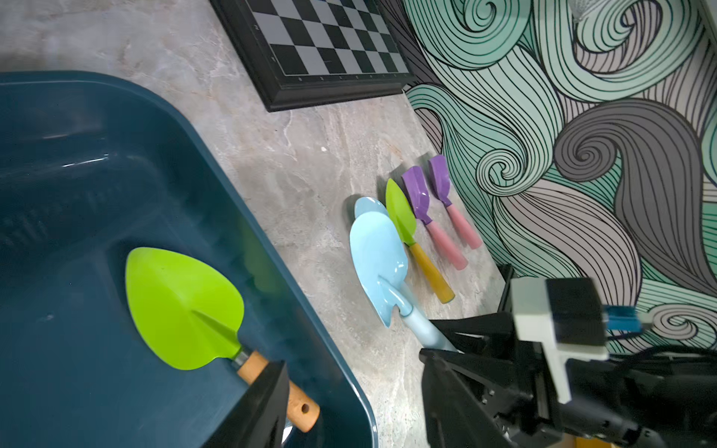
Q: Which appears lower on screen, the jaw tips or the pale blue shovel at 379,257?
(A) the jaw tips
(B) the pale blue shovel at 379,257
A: A
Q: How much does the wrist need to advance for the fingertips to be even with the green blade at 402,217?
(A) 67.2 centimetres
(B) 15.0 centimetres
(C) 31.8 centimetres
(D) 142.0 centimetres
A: C
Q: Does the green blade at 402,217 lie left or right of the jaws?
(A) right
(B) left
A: A
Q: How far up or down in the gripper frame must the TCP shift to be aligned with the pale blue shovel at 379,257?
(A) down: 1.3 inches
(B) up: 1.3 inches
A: A
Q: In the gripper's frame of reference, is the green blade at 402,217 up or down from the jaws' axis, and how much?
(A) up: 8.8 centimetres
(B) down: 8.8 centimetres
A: B
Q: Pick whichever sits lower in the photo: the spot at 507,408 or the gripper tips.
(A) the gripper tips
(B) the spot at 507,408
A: B
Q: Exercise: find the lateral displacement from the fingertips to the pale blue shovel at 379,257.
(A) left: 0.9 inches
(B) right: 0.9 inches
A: B
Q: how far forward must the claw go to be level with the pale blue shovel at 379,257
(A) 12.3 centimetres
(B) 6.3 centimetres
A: A
